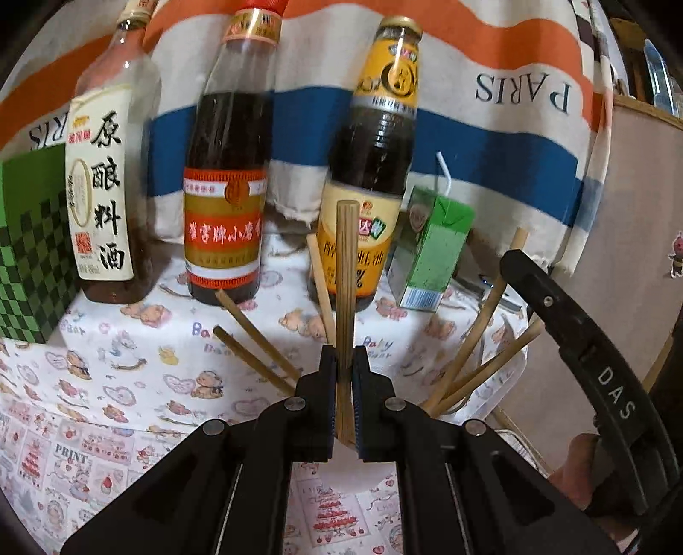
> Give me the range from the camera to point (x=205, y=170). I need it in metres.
around 0.139 metres
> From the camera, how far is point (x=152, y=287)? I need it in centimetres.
around 18.3 centimetres
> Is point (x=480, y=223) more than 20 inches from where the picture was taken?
nope
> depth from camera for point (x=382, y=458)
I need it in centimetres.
around 6.2 centimetres
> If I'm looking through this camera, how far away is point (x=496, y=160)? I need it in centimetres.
around 20.9 centimetres
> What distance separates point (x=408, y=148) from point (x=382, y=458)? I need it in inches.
around 7.3 inches
